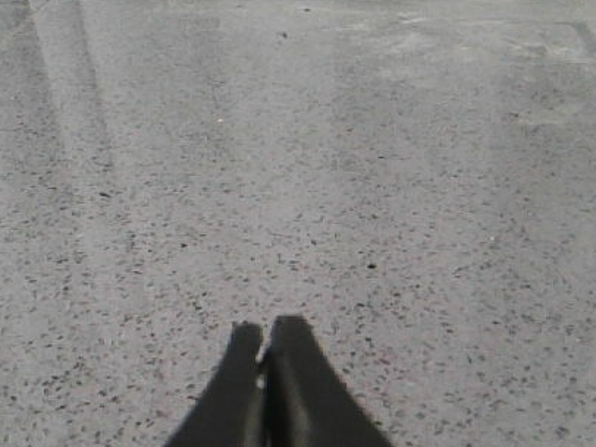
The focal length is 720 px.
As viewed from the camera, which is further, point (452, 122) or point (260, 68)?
point (260, 68)

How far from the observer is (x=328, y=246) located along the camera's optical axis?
0.952 feet

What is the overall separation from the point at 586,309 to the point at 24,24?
47.9cm

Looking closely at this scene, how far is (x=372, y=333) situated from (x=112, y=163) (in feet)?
0.56

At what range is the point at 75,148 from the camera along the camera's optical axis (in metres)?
0.37

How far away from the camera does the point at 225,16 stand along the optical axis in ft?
1.94

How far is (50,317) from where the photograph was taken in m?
0.25

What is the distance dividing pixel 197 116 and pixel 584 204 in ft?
0.68

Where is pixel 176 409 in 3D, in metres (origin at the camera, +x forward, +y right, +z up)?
(0.215, -0.036, -0.054)

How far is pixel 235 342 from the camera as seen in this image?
104 millimetres

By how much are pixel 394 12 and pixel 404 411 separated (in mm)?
453

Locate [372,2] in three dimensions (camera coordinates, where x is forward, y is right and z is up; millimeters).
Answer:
(632, 66, 196)

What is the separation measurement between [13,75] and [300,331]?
412mm

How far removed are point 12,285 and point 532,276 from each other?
0.631 ft

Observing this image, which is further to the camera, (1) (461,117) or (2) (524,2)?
(2) (524,2)

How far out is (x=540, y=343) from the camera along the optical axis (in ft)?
0.80

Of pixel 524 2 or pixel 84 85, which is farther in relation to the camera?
pixel 524 2

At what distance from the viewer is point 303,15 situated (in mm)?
597

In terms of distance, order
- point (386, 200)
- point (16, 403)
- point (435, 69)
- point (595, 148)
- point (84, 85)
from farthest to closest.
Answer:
1. point (435, 69)
2. point (84, 85)
3. point (595, 148)
4. point (386, 200)
5. point (16, 403)

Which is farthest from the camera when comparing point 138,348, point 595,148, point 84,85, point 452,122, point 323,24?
point 323,24

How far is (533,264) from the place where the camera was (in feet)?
0.93

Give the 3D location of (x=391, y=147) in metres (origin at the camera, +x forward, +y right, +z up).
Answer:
(0.373, 0.048, 0.039)

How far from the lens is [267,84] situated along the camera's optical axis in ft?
1.49
